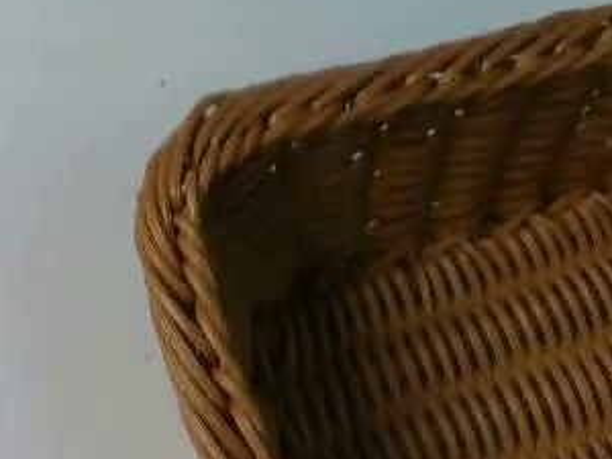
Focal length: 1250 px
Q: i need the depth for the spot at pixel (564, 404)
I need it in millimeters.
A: roughly 383 millimeters
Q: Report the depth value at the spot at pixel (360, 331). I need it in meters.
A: roughly 0.379 meters
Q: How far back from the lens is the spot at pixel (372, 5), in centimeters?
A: roughly 43.4 centimeters
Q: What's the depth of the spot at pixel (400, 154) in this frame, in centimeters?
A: roughly 35.9 centimeters
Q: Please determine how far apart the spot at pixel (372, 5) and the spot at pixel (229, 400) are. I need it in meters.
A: roughly 0.186 meters
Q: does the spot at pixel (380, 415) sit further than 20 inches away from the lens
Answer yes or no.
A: no
